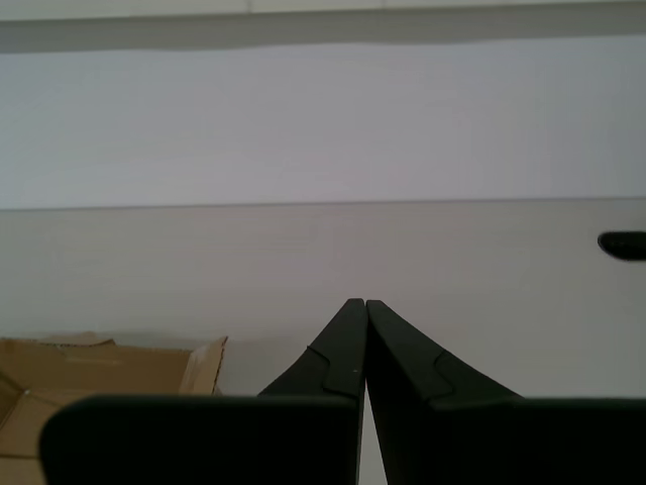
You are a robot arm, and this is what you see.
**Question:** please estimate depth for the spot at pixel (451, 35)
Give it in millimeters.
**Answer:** 447mm

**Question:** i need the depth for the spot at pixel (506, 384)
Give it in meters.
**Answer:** 0.424m

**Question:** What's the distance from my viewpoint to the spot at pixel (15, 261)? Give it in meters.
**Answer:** 0.575m

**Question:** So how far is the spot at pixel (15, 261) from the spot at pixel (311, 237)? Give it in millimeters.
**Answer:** 443mm

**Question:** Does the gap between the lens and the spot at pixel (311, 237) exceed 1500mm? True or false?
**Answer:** False

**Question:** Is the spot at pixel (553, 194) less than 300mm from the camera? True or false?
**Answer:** False

